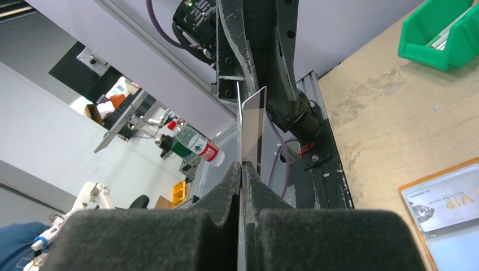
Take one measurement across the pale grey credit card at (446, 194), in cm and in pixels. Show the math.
True span ~ 6.0 cm
Endpoints: (440, 176), (456, 223)
Span in the image = sqrt((456 - 440)**2 + (223 - 176)**2) = 50 px
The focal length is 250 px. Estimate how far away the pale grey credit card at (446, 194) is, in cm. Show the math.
Depth = focal length * true span / span in the image = 250 * 6.0 / 50 = 30.0 cm
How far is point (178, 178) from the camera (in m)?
3.11
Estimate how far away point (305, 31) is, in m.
0.72
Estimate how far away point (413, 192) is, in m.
0.34
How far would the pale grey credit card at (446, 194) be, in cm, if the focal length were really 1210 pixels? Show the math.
Depth = focal length * true span / span in the image = 1210 * 6.0 / 50 = 145.2 cm
